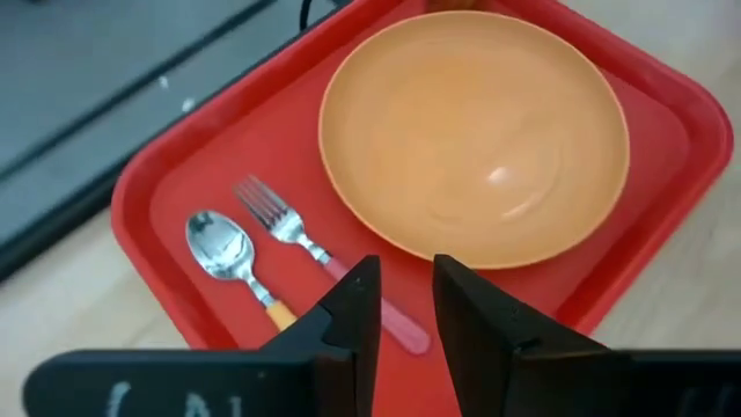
| planar fingertip move to the red tray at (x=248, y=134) (m; count right and up as positive) | [-0.130, 0.003] |
| TCP approach distance the fork (m) | 0.200 |
| L/R of the smooth orange plate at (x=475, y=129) w.r.t. gripper | right |
| side shift to align with the spoon at (x=220, y=242) (m; count right as positive) | -0.134 |
| the smooth orange plate forward separation from the gripper tips along the approach axis (m) | 0.257 |
| the spoon at (x=220, y=242) depth (from camera) (m) | 0.301 |
| the fork left-right relation to gripper | left |
